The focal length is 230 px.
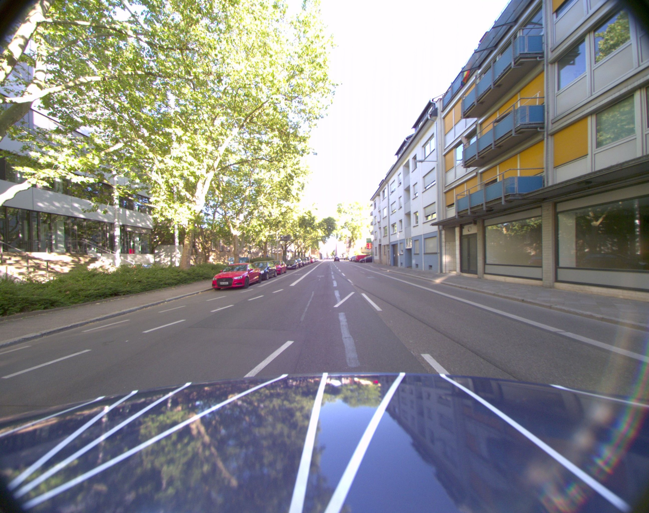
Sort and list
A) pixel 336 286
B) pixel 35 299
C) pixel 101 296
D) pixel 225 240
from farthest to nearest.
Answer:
1. pixel 225 240
2. pixel 336 286
3. pixel 101 296
4. pixel 35 299

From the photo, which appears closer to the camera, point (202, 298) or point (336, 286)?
point (202, 298)

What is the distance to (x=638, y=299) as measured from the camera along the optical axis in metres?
6.47

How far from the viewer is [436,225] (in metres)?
16.3

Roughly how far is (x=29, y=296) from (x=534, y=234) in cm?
2177

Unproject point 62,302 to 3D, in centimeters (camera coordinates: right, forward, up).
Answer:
(-895, 776, -147)

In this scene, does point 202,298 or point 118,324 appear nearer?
point 118,324

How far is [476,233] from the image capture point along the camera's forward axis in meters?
13.5

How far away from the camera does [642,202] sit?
250 inches

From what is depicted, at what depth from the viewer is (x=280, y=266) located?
22.4 metres

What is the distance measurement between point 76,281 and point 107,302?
5.11 ft

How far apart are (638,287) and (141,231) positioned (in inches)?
1431

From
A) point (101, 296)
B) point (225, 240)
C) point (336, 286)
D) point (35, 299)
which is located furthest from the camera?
point (225, 240)

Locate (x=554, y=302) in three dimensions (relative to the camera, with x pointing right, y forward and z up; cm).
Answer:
(730, 726, -139)

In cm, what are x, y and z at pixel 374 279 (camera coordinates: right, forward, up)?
(353, 1650, -145)

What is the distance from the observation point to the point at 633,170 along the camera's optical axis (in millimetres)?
5709

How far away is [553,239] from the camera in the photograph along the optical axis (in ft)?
28.9

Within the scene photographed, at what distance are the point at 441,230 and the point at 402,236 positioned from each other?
30.6ft

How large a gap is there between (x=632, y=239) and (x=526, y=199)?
10115 mm

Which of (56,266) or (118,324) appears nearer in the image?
(118,324)

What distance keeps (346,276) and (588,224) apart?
47.9 feet

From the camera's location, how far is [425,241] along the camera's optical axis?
2062 centimetres

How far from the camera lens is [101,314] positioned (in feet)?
24.1
